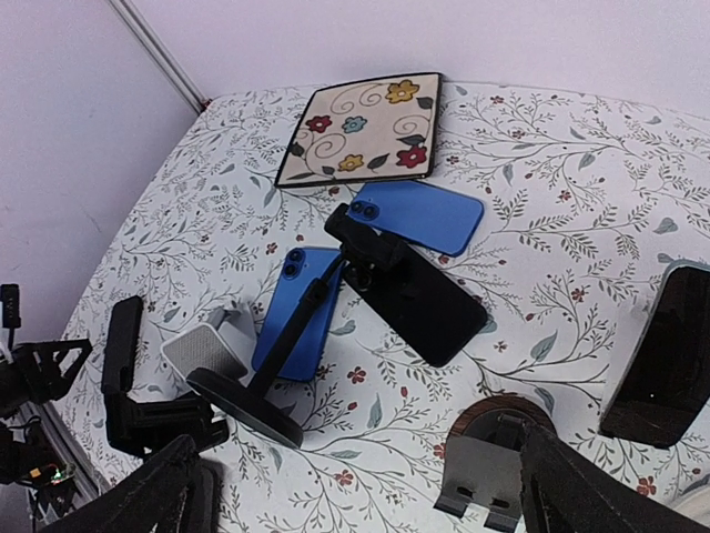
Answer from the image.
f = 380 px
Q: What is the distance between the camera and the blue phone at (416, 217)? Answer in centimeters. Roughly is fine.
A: 40
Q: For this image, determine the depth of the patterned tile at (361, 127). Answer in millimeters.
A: 500
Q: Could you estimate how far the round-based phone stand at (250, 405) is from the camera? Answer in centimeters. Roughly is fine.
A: 25
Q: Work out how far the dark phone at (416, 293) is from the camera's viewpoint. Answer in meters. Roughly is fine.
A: 0.35
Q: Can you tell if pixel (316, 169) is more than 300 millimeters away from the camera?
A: yes
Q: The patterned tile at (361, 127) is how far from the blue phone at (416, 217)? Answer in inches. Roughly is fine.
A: 7
